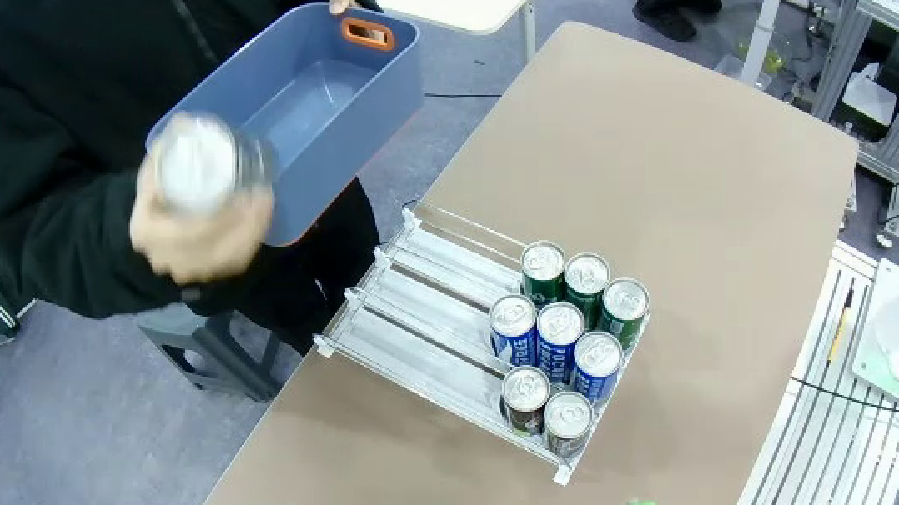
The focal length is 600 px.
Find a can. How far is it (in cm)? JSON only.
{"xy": [512, 317], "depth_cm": 65.1}
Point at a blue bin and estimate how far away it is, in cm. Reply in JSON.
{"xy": [316, 89], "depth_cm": 69.0}
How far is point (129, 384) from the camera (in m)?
1.838
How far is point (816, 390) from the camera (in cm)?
84.2
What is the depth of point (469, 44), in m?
2.303
